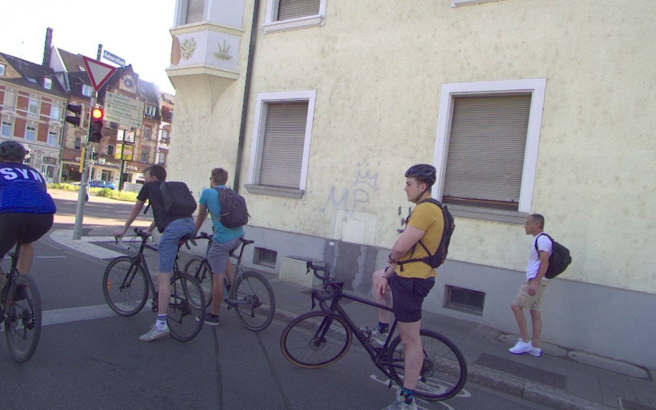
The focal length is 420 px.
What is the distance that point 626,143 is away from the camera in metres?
5.54

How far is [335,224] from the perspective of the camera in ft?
25.5

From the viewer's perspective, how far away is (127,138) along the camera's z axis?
110 feet

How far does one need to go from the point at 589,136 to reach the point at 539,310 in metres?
2.46

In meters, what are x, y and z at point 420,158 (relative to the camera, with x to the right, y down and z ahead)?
(1.55, -0.76, 6.97)

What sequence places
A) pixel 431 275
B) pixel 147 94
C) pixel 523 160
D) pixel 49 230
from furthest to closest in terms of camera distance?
1. pixel 147 94
2. pixel 523 160
3. pixel 49 230
4. pixel 431 275

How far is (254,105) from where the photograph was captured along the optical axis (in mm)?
9020

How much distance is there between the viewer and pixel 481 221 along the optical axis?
6.40 m

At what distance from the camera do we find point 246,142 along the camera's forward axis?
9.04 meters

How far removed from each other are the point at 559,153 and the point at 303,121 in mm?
4651

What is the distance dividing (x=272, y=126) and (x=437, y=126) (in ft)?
11.9

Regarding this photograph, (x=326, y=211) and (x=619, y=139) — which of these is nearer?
(x=619, y=139)

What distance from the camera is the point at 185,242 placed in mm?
4472

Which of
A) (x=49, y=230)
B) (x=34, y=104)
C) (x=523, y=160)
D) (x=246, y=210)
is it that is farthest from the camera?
(x=34, y=104)

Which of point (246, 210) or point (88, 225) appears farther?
point (88, 225)

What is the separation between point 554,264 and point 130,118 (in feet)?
33.8

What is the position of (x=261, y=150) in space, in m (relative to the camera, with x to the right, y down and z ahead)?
(-1.42, -1.13, 8.93)

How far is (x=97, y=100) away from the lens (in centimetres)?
5808

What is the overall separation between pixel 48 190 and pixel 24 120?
59.4 metres

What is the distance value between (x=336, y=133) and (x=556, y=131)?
12.0 feet

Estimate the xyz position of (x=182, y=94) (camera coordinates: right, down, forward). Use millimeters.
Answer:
(-3468, -2552, 9982)

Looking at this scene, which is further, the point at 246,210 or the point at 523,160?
the point at 523,160

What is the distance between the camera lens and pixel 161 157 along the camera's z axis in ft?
222
